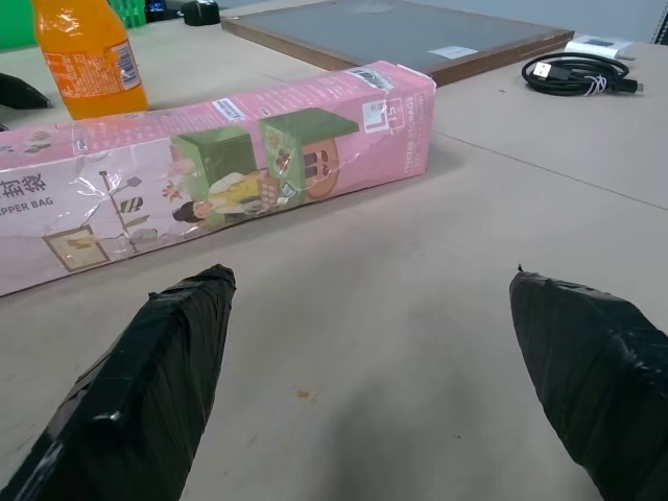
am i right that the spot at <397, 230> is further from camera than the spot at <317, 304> yes
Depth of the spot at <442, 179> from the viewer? 257 mm
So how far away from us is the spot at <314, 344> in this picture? 161 mm
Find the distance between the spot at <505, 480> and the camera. 120 mm
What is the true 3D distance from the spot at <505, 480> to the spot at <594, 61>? 396 mm
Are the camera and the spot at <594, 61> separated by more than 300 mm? yes
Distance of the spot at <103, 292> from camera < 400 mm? yes
